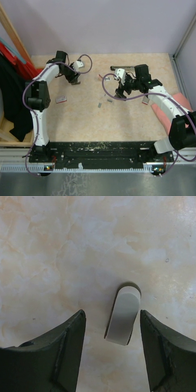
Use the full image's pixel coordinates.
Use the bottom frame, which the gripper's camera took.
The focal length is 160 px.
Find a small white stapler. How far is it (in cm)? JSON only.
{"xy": [122, 312], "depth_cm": 15.4}
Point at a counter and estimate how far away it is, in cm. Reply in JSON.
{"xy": [29, 245], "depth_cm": 17.9}
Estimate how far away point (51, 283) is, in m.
0.19
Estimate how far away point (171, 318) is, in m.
0.18
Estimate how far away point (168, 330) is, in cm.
9.6
